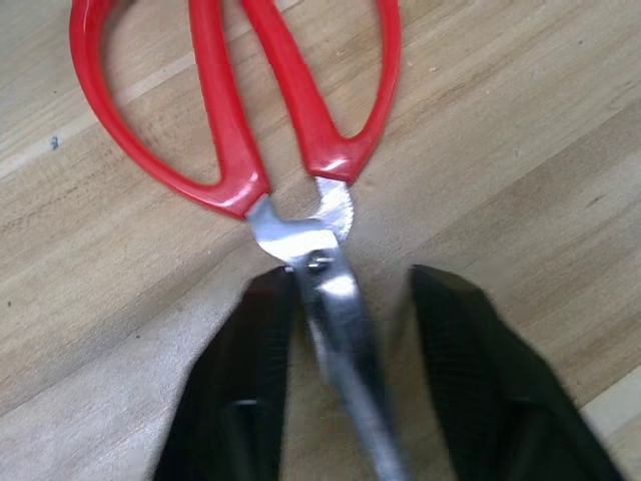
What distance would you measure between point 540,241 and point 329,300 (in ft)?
0.197

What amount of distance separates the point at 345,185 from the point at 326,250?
18 mm

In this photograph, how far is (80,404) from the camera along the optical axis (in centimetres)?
10.2

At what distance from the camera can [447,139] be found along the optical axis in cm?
11.0

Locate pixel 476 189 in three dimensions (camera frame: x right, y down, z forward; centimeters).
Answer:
(4.3, -1.5, 10.9)

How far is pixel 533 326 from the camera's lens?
0.104 metres

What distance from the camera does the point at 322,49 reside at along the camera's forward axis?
0.114 m

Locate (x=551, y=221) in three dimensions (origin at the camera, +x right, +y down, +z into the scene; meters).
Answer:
(0.063, -0.006, 0.107)

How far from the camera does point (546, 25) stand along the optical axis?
11.4 centimetres

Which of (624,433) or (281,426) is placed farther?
(624,433)

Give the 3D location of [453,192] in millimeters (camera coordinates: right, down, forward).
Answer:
(36, -14, 108)

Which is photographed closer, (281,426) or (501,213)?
(281,426)

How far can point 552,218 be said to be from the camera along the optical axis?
0.108 m

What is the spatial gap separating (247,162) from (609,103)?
0.340ft

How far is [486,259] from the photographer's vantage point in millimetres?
106

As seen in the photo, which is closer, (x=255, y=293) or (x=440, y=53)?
(x=255, y=293)

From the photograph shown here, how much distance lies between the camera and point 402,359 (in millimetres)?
100

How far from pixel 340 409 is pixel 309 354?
0.015 meters

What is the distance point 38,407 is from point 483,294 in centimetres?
11.5

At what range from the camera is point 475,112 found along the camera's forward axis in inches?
4.38

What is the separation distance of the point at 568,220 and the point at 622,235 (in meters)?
0.015
